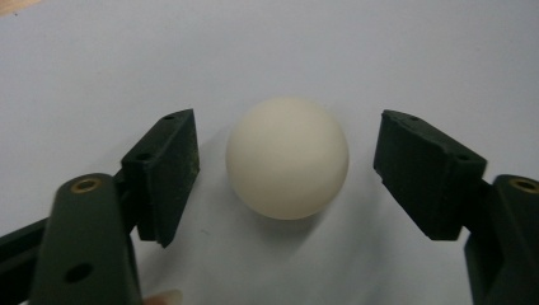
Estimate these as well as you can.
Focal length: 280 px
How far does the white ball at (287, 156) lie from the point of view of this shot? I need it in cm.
7.6 centimeters.

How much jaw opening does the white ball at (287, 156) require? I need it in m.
0.038 meters.

